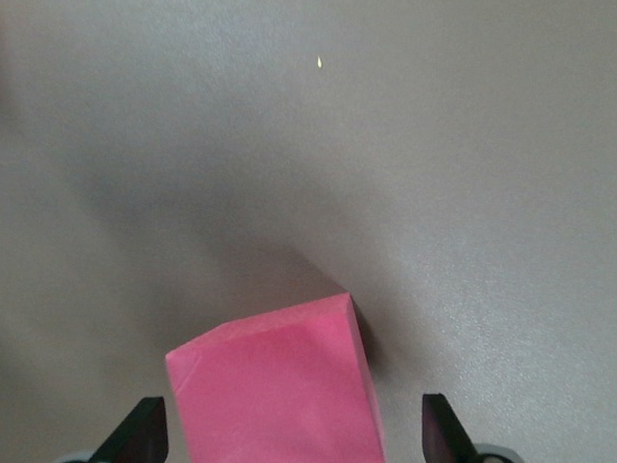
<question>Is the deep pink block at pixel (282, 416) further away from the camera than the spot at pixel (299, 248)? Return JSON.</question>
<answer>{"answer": false}</answer>
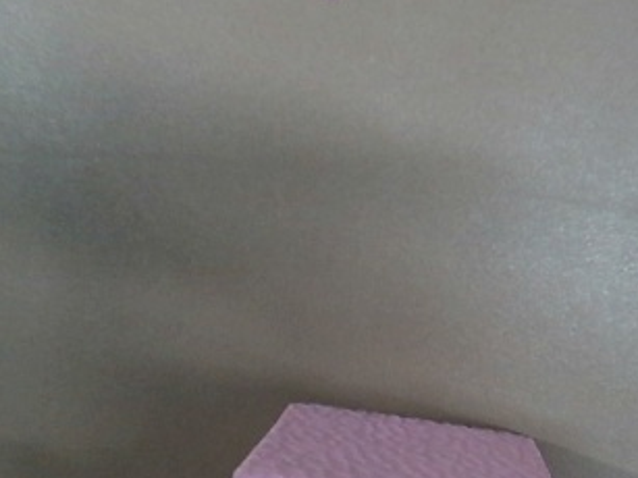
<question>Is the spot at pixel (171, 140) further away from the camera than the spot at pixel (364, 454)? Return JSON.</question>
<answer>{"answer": true}</answer>
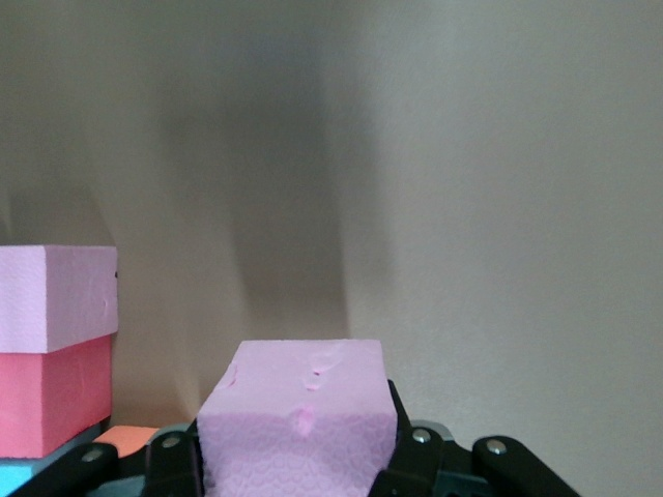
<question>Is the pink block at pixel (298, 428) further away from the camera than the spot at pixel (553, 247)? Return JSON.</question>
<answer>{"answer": false}</answer>
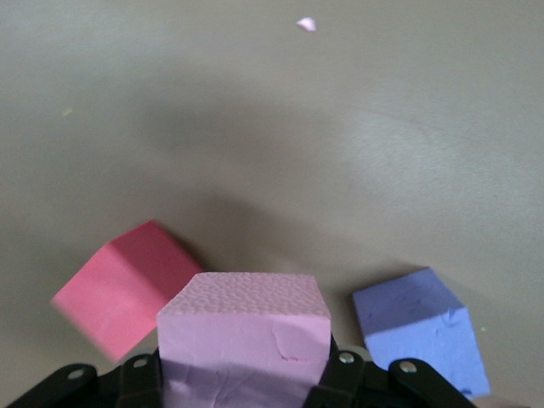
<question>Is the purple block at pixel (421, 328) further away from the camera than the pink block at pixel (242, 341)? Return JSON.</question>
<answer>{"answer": true}</answer>
